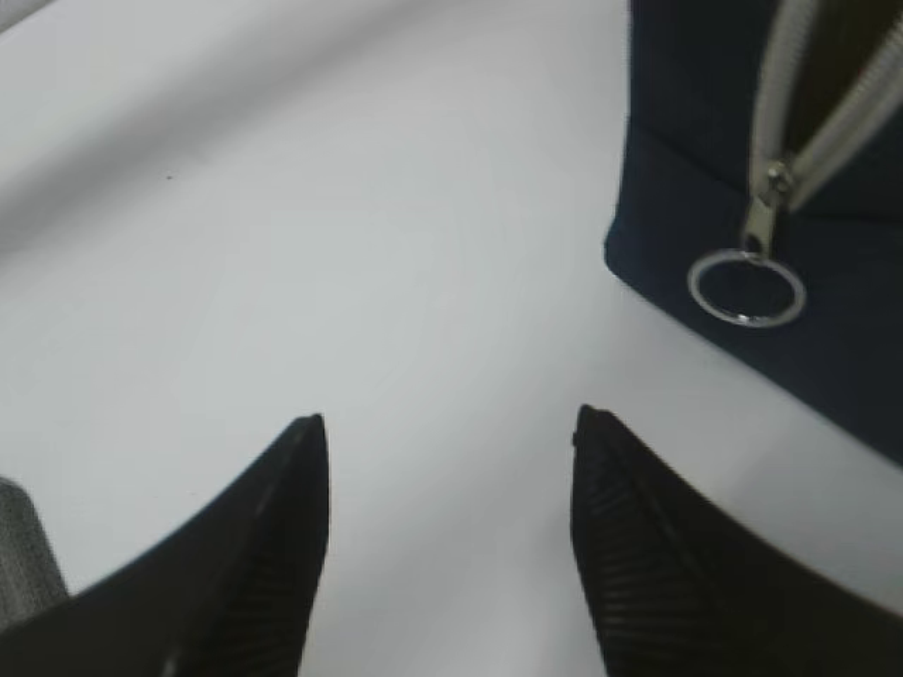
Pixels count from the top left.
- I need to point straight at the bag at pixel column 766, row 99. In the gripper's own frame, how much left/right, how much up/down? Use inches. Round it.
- The gripper should go 3 in to the right and 2 in up.
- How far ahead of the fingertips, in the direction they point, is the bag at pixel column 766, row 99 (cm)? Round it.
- 6 cm.
